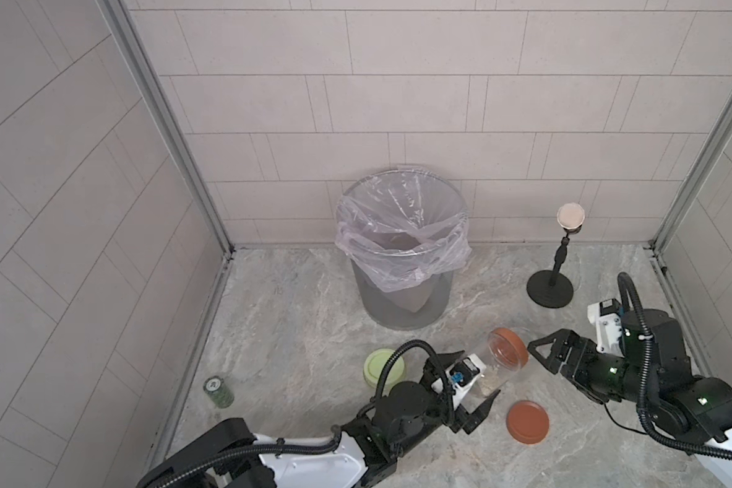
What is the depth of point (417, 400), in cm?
62.4
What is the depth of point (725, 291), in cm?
101.4
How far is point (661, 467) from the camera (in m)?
0.857
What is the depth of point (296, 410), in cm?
92.2
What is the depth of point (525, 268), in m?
1.185
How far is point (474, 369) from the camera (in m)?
0.670
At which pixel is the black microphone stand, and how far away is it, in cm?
(540, 282), 114.9 cm
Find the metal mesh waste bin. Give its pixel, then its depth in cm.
(378, 303), 107.3 cm
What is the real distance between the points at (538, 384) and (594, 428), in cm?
13.6
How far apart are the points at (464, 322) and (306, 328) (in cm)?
36.7
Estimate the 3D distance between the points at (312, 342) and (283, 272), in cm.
23.9
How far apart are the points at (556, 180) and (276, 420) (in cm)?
83.9
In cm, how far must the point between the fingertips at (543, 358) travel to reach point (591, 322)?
9.8
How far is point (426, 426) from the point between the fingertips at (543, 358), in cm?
22.2
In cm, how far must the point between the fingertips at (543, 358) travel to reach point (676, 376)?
22.2
